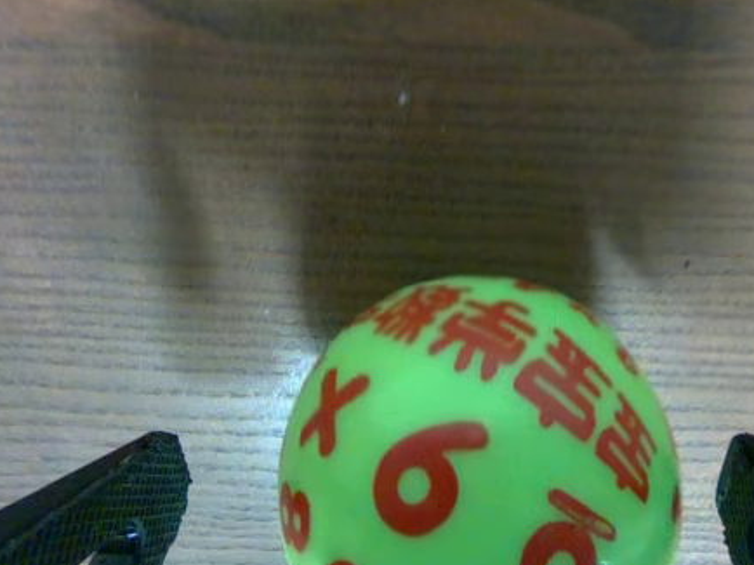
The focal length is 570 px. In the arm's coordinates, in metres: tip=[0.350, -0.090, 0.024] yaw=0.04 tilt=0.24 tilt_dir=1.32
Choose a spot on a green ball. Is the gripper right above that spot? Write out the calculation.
Green ball: at (475, 421)
Spot straight below the gripper: (439, 465)
Offset right in the picture ≈ 0.003 m
Offset up in the picture ≈ 0.019 m
Picture right, in the arm's axes = (cos(yaw), sin(yaw)) = (cos(0.04), sin(0.04)) = (0.999, 0.040)
Picture up, in the arm's axes = (-sin(yaw), cos(yaw)) = (-0.040, 0.999)
Move = offset right × picture right + offset up × picture up = 0.003 × (0.999, 0.040) + 0.019 × (-0.040, 0.999) = (0.002, 0.019) m
Goal = tip + move = (0.350, -0.090) + (0.002, 0.019) = (0.352, -0.071) m
Distance to move = √(0.002² + 0.019²) = 0.019 m
Lined up (within 0.02 m)? 0.019 < 0.02, so yes
